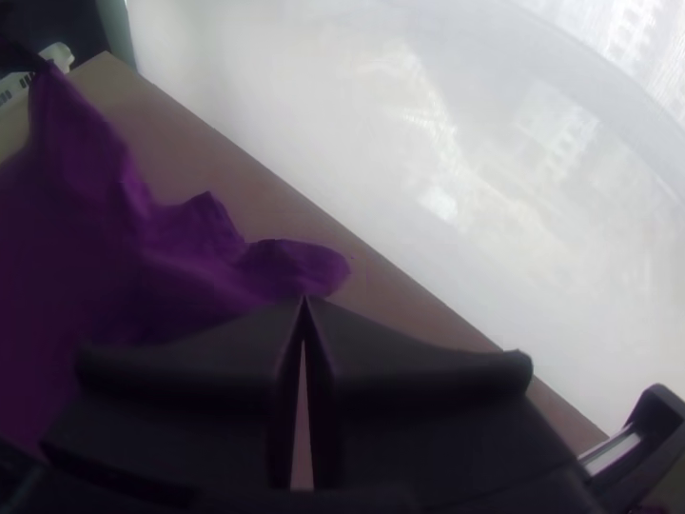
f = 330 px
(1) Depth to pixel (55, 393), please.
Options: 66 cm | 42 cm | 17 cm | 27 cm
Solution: 17 cm
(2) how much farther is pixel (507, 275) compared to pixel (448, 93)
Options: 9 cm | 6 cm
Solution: 9 cm
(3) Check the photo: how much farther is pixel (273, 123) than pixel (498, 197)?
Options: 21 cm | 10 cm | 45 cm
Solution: 21 cm
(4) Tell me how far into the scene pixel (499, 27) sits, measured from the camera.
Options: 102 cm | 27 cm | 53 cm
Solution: 27 cm
